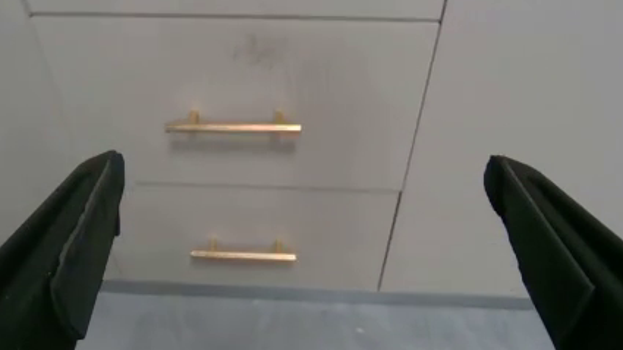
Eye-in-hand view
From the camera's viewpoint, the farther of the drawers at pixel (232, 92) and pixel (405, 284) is pixel (405, 284).
